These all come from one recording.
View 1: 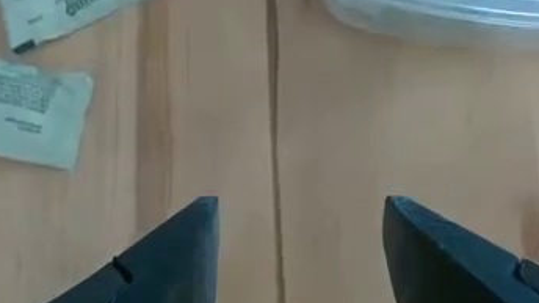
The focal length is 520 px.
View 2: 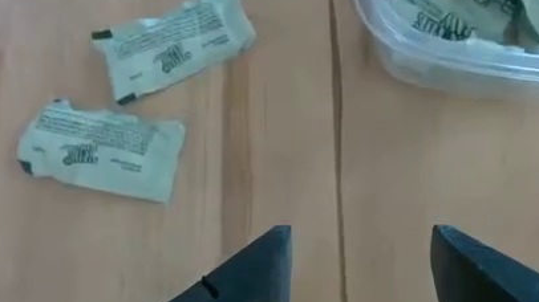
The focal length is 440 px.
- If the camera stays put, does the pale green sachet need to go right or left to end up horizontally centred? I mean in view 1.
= right
